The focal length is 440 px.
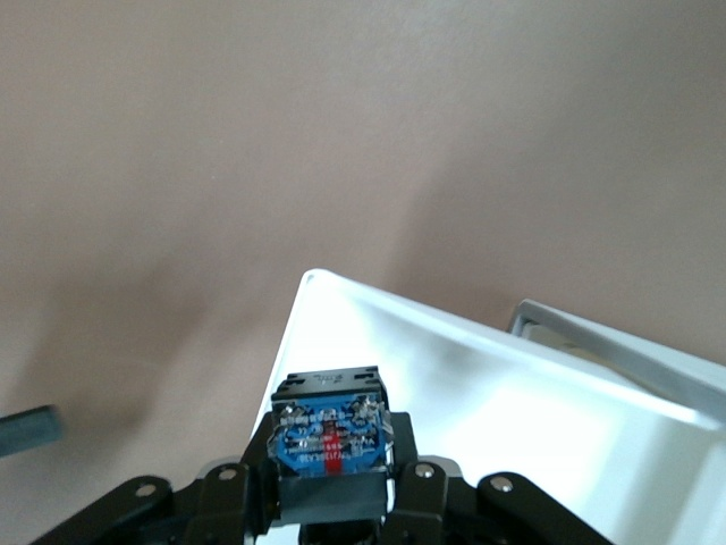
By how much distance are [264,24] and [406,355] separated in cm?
28.2

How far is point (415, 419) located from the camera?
0.34 metres

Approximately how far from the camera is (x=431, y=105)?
1.149 feet

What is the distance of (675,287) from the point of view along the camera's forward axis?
0.36 meters

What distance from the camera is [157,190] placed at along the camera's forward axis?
35.9 cm

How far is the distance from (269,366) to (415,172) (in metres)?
0.20

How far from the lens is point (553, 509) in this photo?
3.88 inches

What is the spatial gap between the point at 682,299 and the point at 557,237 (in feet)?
0.39

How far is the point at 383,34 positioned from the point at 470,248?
0.18 m

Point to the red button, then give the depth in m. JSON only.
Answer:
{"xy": [330, 436], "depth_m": 0.127}

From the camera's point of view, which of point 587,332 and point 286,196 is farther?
point 286,196

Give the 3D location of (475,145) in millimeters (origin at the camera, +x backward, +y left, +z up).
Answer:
(-354, -89, 104)

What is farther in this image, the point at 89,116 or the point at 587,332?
the point at 89,116

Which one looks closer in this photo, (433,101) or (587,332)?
(587,332)

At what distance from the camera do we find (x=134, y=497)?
104 millimetres

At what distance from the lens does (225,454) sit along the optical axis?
15.25 inches

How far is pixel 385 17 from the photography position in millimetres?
342

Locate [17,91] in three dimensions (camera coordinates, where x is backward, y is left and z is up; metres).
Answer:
(-0.351, 0.281, 0.147)
